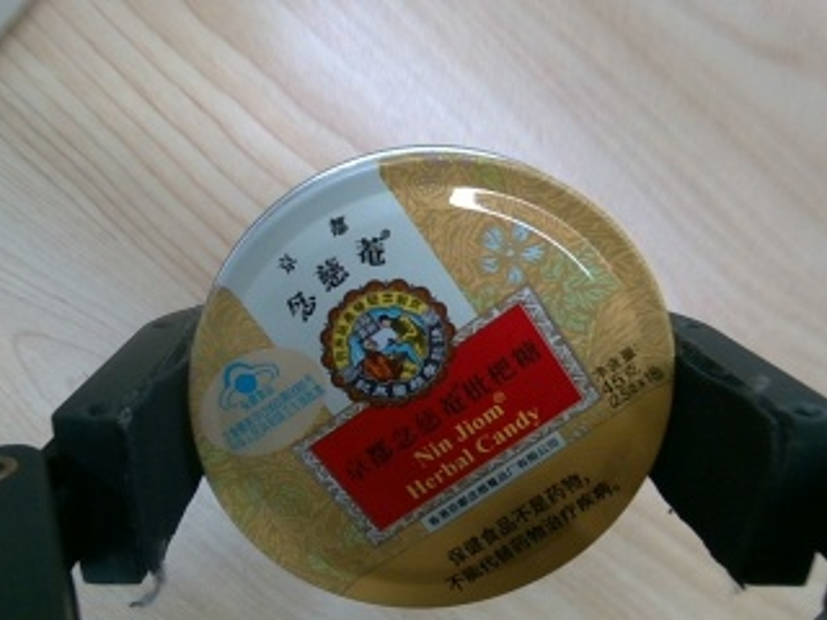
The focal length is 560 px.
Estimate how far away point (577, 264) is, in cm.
6.7
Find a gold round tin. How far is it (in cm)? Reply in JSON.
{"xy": [430, 396], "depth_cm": 6.9}
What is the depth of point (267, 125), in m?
0.166
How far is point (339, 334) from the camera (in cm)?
6.7
